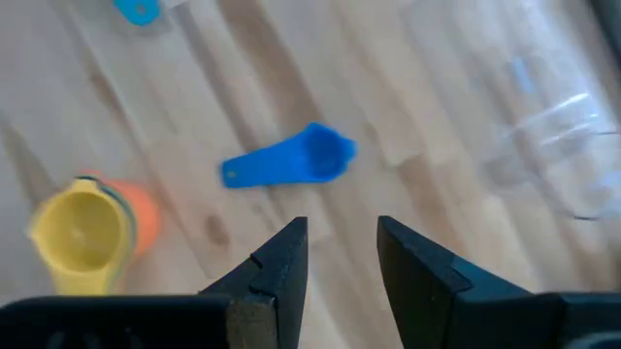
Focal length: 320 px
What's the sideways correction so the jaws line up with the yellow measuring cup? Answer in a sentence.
The off-center distance of the yellow measuring cup from the gripper centerline is 21.6 cm left.
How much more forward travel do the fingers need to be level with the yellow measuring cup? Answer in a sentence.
The approach-axis offset between the TCP and the yellow measuring cup is 14.2 cm.
